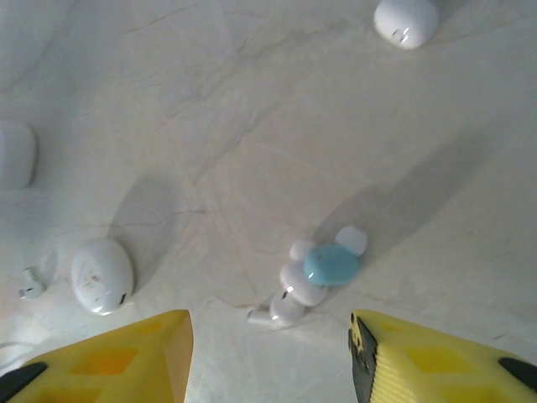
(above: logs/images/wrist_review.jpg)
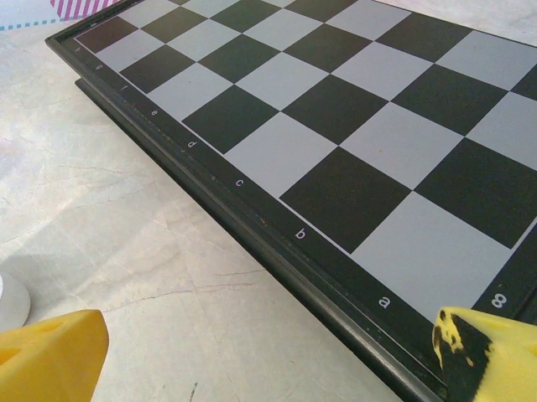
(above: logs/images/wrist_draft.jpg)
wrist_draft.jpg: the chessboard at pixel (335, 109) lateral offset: 1.4 in right
